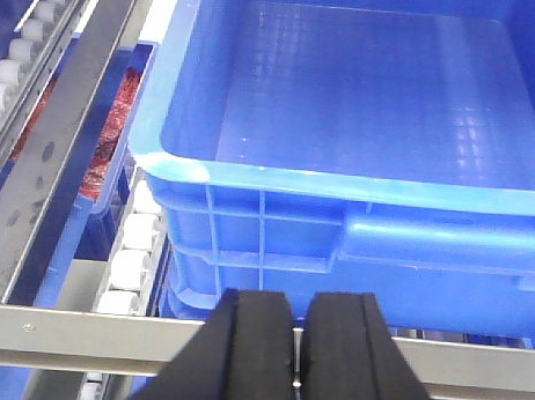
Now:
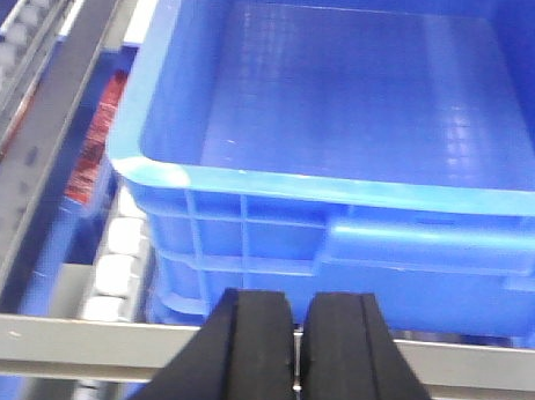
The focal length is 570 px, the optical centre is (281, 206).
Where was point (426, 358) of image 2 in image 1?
[434, 357]
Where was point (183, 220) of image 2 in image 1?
[201, 215]
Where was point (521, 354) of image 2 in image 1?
[530, 354]
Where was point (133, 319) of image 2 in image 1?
[146, 313]
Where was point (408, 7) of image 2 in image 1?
[421, 8]
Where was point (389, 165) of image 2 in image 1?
[402, 165]
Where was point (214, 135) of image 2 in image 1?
[229, 132]
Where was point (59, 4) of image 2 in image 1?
[76, 1]
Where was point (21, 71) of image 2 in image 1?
[38, 67]
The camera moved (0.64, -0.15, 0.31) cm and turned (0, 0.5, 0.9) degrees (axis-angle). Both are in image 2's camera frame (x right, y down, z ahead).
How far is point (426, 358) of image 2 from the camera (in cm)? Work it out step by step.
Same point in image 1: (434, 357)
Lens distortion: small
With the camera's turn undone = (434, 357) rotated by (0, -0.5, -0.9) degrees = (431, 354)
Parallax in x = 431 - 426 = 5 px, too small to triangulate
Depth by eye ~ 37.6 cm
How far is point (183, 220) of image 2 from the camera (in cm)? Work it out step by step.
Same point in image 1: (201, 215)
Lens distortion: small
With the camera's turn undone = (201, 215) rotated by (0, -0.5, -0.9) degrees = (196, 216)
Parallax in x = 196 - 183 = 13 px
Pixels from centre = 196 - 281 = -85 px
Depth = (focal length * move right - pixels from centre * move ahead) / parallax = (570 * 0.64 - (-85) * 0.31) / 13 = (364.8 - (-26.35)) / 13 = 391.15 / 13 = 30.1 cm
